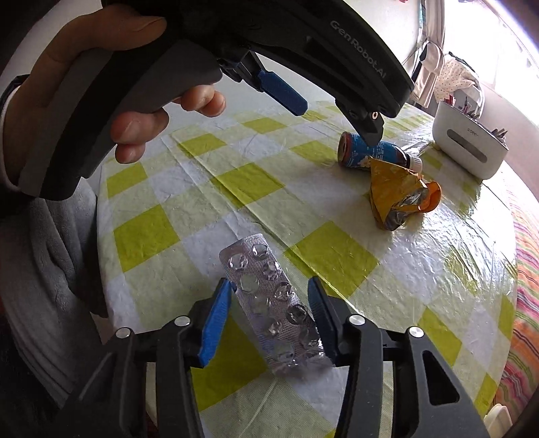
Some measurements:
In this image, the depth of the wrapper seen at (391, 192) is roughly 16.7cm.
In this photo, of the bottle seen at (357, 157) and the silver blister pack seen at (270, 303), the more distant one is the bottle.
The silver blister pack seen at (270, 303) is approximately 2.9cm in width.
The bottle seen at (357, 157) and the silver blister pack seen at (270, 303) sit about 18.4cm from each other.
